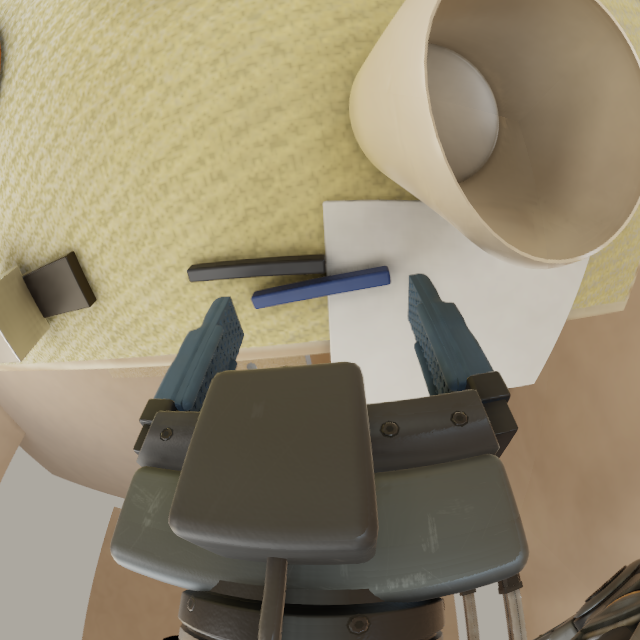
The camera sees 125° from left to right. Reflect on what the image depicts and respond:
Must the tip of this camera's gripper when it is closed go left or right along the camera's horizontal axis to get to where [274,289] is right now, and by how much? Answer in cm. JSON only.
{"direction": "left", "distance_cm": 3.0}

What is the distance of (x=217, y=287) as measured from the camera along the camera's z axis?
0.192m

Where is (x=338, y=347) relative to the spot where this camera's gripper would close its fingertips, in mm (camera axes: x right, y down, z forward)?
(13, 28, 61)

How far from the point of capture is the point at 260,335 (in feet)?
0.710

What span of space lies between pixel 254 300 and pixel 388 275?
86 mm

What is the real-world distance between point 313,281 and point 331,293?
0.014 metres

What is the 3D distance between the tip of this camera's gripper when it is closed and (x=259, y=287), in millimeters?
55

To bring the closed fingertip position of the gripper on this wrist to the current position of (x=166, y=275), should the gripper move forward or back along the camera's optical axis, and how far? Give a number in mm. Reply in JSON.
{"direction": "forward", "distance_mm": 28}

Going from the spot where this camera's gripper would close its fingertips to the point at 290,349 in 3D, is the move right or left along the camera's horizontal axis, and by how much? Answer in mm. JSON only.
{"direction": "left", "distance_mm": 24}

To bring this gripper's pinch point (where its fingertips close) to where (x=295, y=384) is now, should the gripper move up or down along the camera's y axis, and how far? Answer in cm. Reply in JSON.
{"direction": "down", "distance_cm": 1.9}

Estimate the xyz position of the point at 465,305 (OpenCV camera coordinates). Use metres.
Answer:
(0.106, -0.011, 0.196)

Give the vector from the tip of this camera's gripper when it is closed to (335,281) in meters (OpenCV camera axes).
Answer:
(0.009, -0.016, 0.017)

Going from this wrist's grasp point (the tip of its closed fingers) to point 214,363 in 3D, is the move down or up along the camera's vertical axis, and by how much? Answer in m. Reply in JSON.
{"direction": "down", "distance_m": 0.027}

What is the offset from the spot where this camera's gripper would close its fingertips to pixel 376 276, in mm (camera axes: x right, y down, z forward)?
(33, -18, 12)

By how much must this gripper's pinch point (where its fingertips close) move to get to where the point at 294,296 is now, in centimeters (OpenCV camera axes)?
(-1.6, -0.7, 2.5)

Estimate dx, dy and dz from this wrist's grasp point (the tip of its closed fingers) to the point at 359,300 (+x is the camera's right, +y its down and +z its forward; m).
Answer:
(0.026, -0.006, 0.036)

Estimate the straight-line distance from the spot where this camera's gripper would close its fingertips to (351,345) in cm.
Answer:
6.9

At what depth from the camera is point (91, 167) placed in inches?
5.31

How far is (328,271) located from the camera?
182 mm
